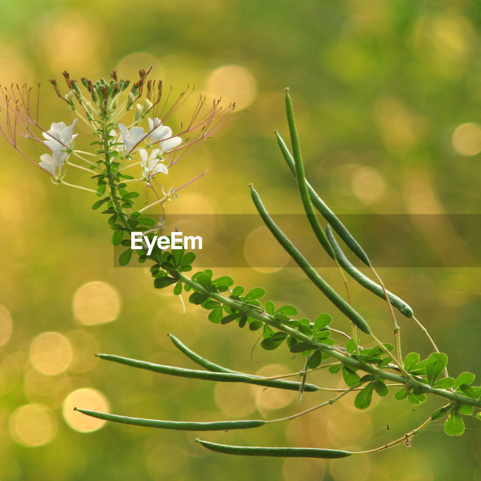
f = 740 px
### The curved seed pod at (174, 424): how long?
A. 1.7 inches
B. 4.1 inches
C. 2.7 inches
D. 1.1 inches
C

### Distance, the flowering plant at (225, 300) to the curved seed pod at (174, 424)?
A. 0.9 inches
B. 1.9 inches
B

